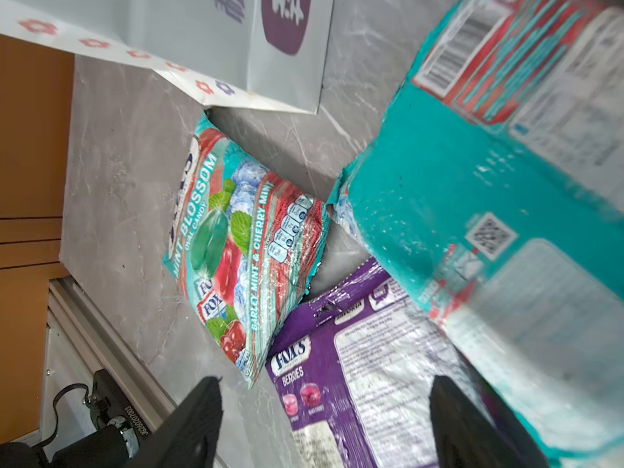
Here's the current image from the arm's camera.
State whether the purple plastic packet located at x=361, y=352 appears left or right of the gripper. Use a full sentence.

Relative to the gripper, the purple plastic packet located at x=361, y=352 is on the right.

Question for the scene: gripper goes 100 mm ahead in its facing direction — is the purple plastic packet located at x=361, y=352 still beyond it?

No

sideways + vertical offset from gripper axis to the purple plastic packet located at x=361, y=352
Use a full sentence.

In the gripper's own frame, pointing the fingers straight at the purple plastic packet located at x=361, y=352 calls for a shift of 20 mm right and 44 mm down.

